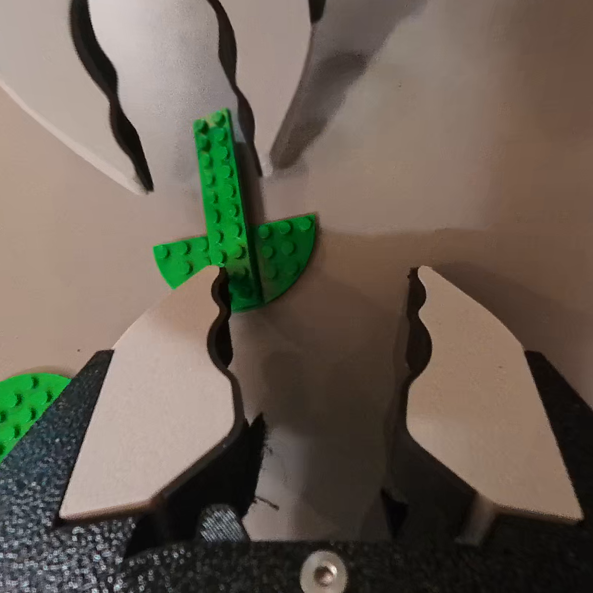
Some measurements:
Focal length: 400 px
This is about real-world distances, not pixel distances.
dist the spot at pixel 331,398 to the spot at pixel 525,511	8.7 cm
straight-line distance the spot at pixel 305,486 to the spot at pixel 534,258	11.7 cm
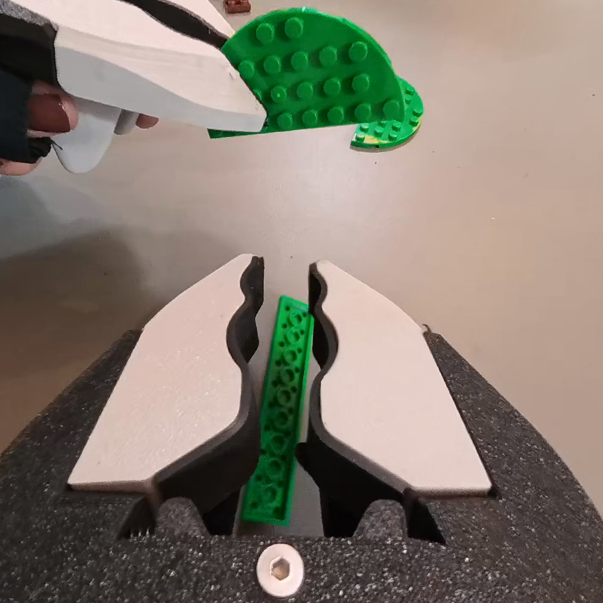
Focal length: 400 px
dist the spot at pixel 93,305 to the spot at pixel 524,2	35.0 cm
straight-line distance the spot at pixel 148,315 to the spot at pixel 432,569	14.3 cm
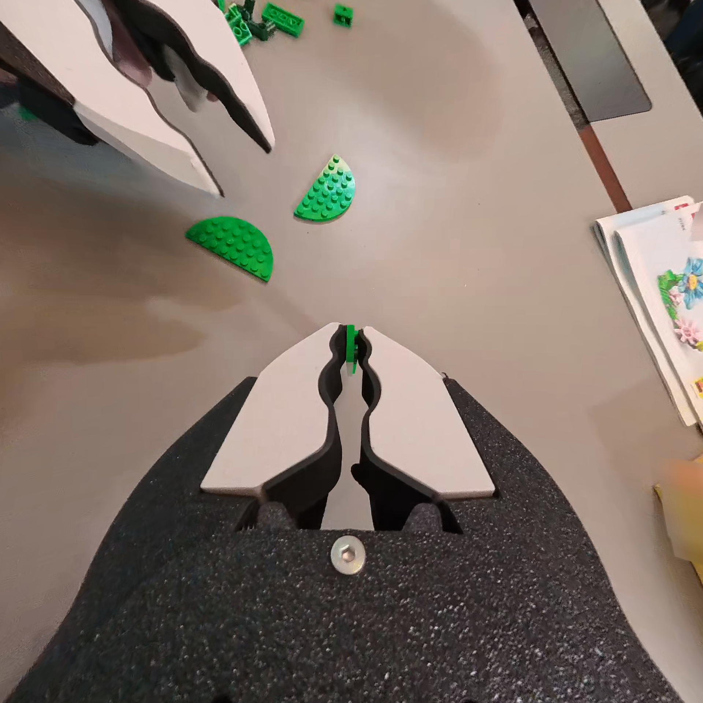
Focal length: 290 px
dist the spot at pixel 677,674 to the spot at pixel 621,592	6.8 cm
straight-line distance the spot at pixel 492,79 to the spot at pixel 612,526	40.6 cm
